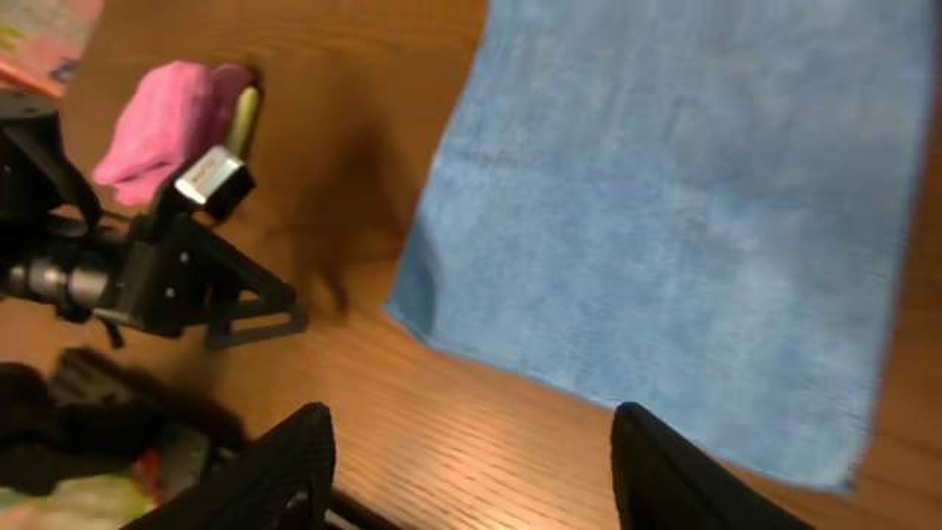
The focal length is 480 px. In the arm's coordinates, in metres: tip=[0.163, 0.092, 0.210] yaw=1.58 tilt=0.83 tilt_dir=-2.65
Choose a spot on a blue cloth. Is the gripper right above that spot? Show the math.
Blue cloth: pixel (652, 256)
Spot straight below the gripper: (631, 415)
Error right in the image ≈ 0.021 m
Error up in the image ≈ 0.097 m
Image right, in the arm's axes = (cos(yaw), sin(yaw)) = (cos(1.58), sin(1.58)) = (-0.009, 1.000)
Image up, in the arm's axes = (-sin(yaw), cos(yaw)) = (-1.000, -0.009)
Move = error right × image right + error up × image up = 0.021 × (-0.009, 1.000) + 0.097 × (-1.000, -0.009) = (-0.097, 0.020) m
Target = tip + move = (0.163, 0.092) + (-0.097, 0.020) = (0.066, 0.112) m
Distance to move = √((-0.097)² + 0.020²) = 0.099 m
Lined up (within 0.02 m)? 0.099 ≥ 0.02, so no
